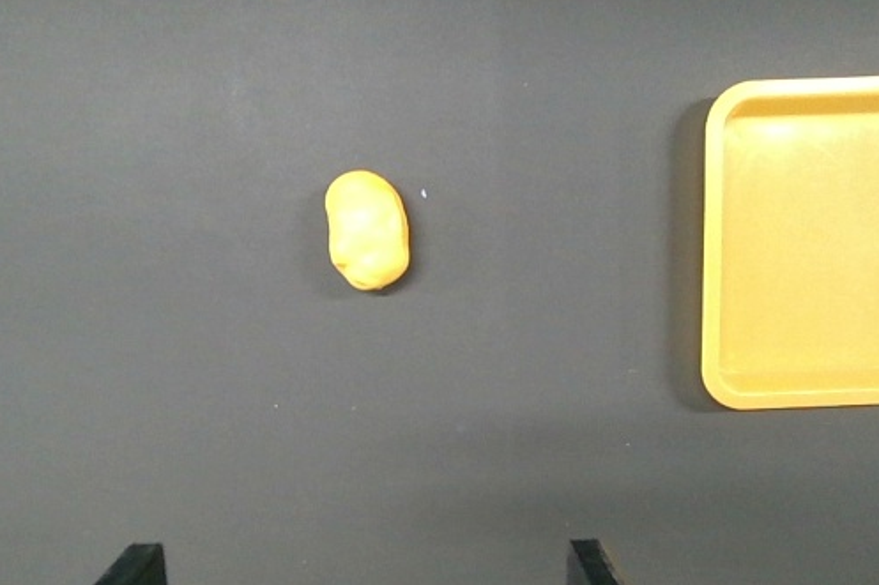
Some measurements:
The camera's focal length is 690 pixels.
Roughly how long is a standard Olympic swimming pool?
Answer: An Olympic swimming pool is 50 metres long.
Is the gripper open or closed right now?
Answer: The gripper is open.
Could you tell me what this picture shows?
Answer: A smooth, rounded yellow object lies on a dark grey surface to the left of a yellow tray that is partly out of view, with two dark gripper fingertips at the bottom edge.
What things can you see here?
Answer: I can see a rounded yellow lump, a yellow tray, a dark grey surface and the tips of two gripper fingers.
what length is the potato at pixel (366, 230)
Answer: The object referred to as the potato at pixel (366, 230) is roughly 9.4 cm long.
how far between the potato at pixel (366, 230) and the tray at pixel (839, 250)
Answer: The 3D distance between the potato at pixel (366, 230) and the tray at pixel (839, 250) comes to 39.6 cm.
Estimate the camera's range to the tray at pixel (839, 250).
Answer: By my estimate, the tray at pixel (839, 250) is 57.2 cm from the camera.
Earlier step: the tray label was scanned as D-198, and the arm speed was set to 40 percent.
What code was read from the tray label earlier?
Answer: The tray label was scanned as D-198.
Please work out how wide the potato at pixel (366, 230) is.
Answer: The estimated width of the potato at pixel (366, 230) is 6.4 cm.
